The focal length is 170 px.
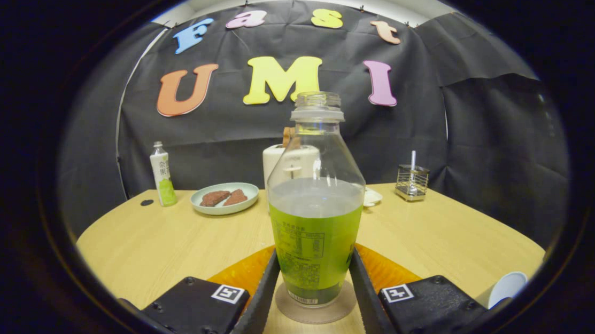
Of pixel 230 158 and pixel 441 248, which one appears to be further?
pixel 230 158

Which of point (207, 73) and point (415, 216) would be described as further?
point (207, 73)

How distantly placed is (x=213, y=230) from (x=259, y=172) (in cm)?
35.1

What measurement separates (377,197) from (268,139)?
16.84 inches

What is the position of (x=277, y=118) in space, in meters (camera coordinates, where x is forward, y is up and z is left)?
(0.614, 0.208, 0.078)

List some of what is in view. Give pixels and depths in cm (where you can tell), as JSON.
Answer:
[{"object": "wire holder", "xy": [412, 182]}, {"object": "pale green plate", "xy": [225, 198], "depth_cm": 46.2}, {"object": "white toaster", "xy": [277, 161]}, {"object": "wooden table", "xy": [146, 245]}, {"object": "orange mat", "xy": [239, 271], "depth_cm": 8.7}, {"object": "white cup", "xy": [507, 287]}]

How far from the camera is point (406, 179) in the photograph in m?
0.425

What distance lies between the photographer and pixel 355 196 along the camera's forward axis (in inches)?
3.60

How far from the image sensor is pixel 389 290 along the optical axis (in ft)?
0.168

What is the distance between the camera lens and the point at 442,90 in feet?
1.974

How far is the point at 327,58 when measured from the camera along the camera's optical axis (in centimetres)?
59.5

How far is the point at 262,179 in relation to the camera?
630mm

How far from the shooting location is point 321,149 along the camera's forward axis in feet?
0.313

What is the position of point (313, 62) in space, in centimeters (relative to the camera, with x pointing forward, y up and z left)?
(59.7, 51.1, -5.1)

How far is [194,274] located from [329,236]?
0.216 metres

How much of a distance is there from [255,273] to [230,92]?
0.690m

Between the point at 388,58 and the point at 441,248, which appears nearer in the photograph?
the point at 441,248

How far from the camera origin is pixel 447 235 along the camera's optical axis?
200mm
